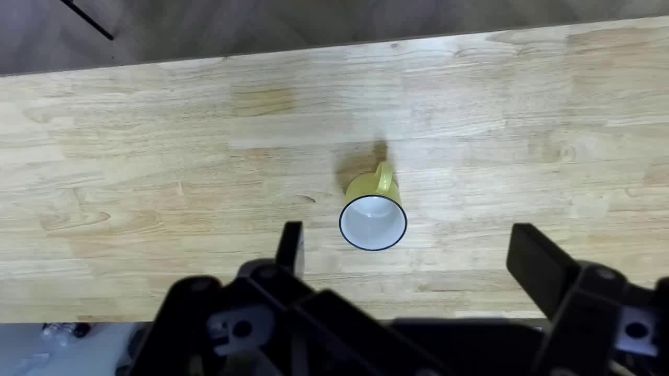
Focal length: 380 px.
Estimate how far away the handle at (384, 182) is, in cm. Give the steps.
Physical size ≈ 4.7 cm
Edge pixels: (384, 161), (384, 194)
Apparent size = 194 - 161 = 33 px
Depth = focal length × physical size / apparent size = 380 × 4.7 / 33 = 54.1 cm
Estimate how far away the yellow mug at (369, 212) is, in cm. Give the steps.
Physical size ≈ 11.5 cm
Edge pixels: (359, 175), (380, 249)
Apparent size = √((380 - 359)² + (249 - 175)²) = 77 px
Depth = focal length × physical size / apparent size = 380 × 11.5 / 77 = 56.8 cm
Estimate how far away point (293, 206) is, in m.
0.644
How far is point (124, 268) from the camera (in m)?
0.743
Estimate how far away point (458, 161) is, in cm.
58.3
